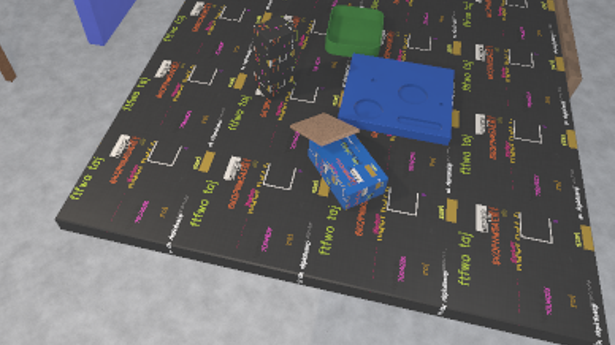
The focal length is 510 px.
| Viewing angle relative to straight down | 37 degrees |
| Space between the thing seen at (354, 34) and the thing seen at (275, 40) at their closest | 3.9 in |
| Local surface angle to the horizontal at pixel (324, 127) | 31 degrees |
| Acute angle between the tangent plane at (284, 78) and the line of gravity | 0 degrees |
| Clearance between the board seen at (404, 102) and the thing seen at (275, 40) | 3.1 in |
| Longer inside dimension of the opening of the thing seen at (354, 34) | 4.2 in |
